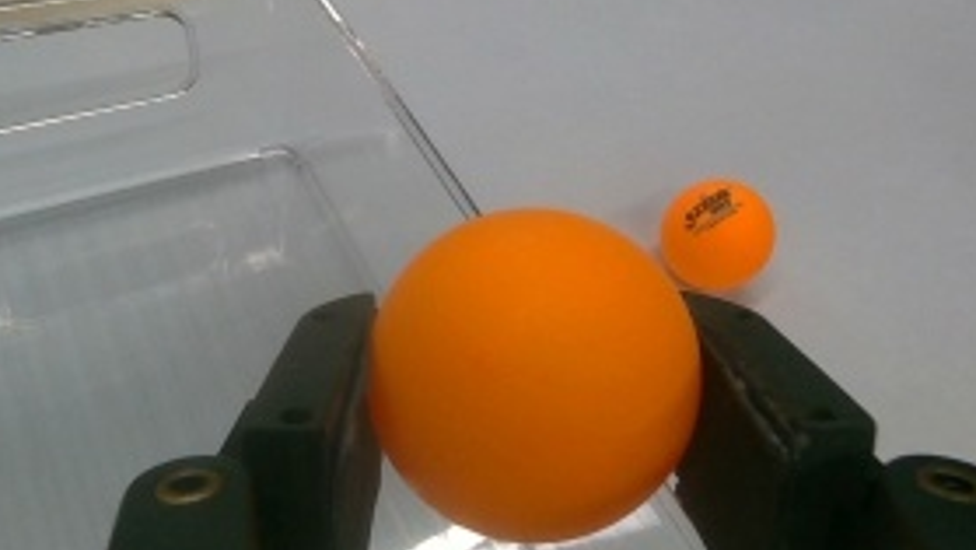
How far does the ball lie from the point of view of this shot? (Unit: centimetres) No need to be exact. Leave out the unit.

7

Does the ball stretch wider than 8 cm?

no

